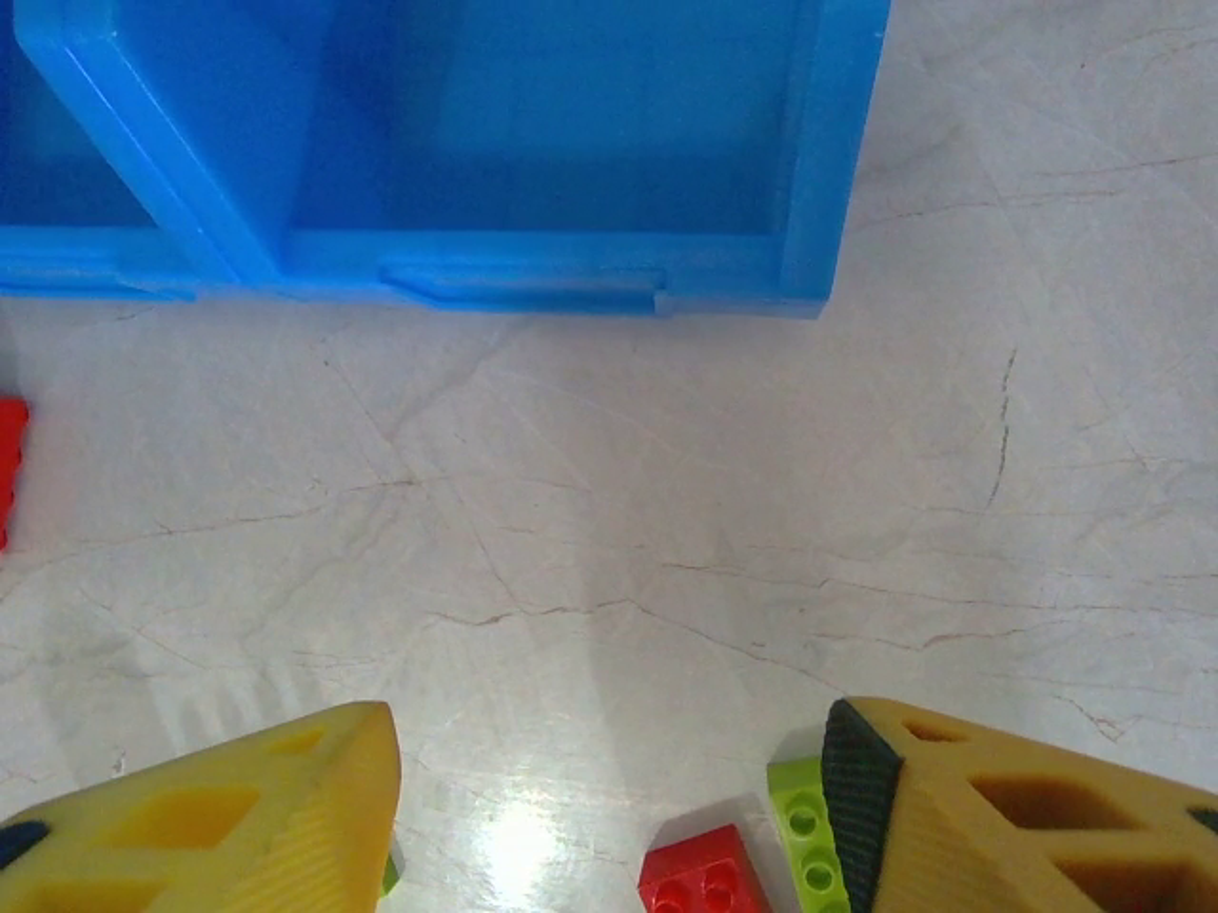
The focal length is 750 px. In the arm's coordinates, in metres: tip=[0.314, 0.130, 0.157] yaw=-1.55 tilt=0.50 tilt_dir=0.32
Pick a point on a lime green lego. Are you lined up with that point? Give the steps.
Lime green lego: at (796, 794)
Spot straight below the gripper: (684, 578)
Error right in the picture ~ 0.032 m
Error up in the picture ~ -0.059 m
Picture right, in the arm's axes = (cos(yaw), sin(yaw)) = (cos(-1.55), sin(-1.55)) = (0.021, -1.000)
Picture up, in the arm's axes = (-sin(yaw), cos(yaw)) = (1.000, 0.021)
Move = error right * picture right + error up * picture up = 0.032 * (0.021, -1.000) + (-0.059) * (1.000, 0.021) = (-0.058, -0.033) m
Goal = tip + move = (0.314, 0.130) + (-0.058, -0.033) = (0.256, 0.097) m
Distance to move = sqrt((-0.058)**2 + (-0.033)**2) = 0.067 m
Lined up (within 0.02 m)? 0.067 >= 0.02, so no
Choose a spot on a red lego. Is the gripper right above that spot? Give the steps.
Red lego: at (705, 874)
Spot straight below the gripper: (684, 578)
Error right in the picture ~ 0.005 m
Error up in the picture ~ -0.085 m
Picture right, in the arm's axes = (cos(yaw), sin(yaw)) = (cos(-1.55), sin(-1.55)) = (0.021, -1.000)
Picture up, in the arm's axes = (-sin(yaw), cos(yaw)) = (1.000, 0.021)
Move = error right * picture right + error up * picture up = 0.005 * (0.021, -1.000) + (-0.085) * (1.000, 0.021) = (-0.085, -0.007) m
Goal = tip + move = (0.314, 0.130) + (-0.085, -0.007) = (0.229, 0.123) m
Distance to move = sqrt((-0.085)**2 + (-0.007)**2) = 0.085 m
Lined up (within 0.02 m)? 0.085 >= 0.02, so no
